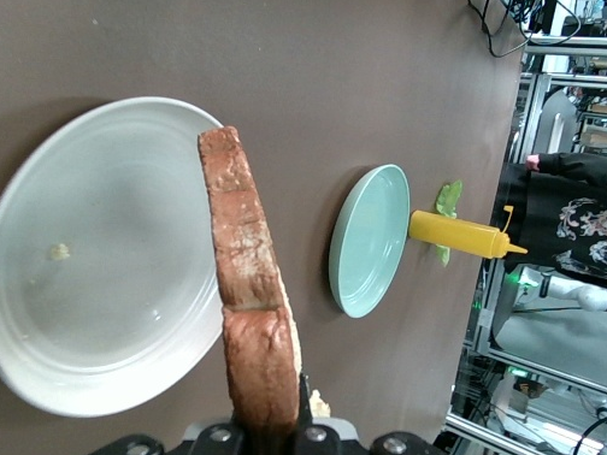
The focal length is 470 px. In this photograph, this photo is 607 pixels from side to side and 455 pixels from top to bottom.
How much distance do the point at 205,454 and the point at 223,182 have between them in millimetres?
81

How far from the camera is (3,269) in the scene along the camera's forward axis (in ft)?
0.74

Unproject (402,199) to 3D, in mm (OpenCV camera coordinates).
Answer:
(135, -39, 635)

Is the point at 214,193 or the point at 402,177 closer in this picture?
the point at 214,193

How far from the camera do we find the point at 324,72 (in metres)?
0.45

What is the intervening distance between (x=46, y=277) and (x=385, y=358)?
66.8cm

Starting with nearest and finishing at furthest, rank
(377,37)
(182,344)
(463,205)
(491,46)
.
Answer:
(182,344), (377,37), (491,46), (463,205)

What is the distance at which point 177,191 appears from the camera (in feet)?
1.03

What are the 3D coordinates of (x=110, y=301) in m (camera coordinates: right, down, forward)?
(-0.120, 0.046, 0.290)

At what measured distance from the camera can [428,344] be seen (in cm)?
107.8

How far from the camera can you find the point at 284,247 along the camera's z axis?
461 millimetres

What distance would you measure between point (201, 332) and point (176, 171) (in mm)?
125

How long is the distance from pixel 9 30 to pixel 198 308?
8.39 inches

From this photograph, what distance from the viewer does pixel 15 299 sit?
0.23 meters

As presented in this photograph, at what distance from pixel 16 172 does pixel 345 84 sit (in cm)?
33.7

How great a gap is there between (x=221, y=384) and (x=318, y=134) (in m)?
0.26

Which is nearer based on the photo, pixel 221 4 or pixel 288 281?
pixel 221 4

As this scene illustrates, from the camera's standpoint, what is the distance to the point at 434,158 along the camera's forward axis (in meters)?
0.79

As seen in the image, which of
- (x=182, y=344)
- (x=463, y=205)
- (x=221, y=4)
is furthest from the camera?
(x=463, y=205)

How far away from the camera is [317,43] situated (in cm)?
42.6

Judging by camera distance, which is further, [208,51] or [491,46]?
[491,46]

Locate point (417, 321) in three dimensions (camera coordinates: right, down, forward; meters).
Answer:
(0.231, 0.192, 0.946)

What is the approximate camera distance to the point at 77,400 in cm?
27.2
